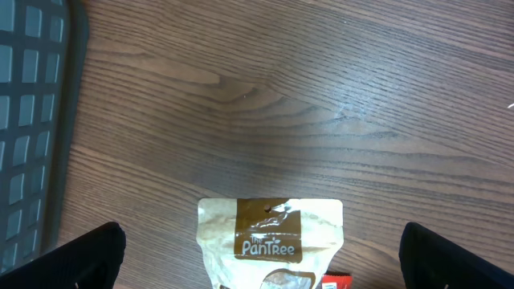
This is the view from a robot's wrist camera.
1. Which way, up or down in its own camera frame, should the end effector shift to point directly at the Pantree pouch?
Down.
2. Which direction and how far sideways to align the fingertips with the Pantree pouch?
Right: 1.3cm.
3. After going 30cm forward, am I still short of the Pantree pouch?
No.
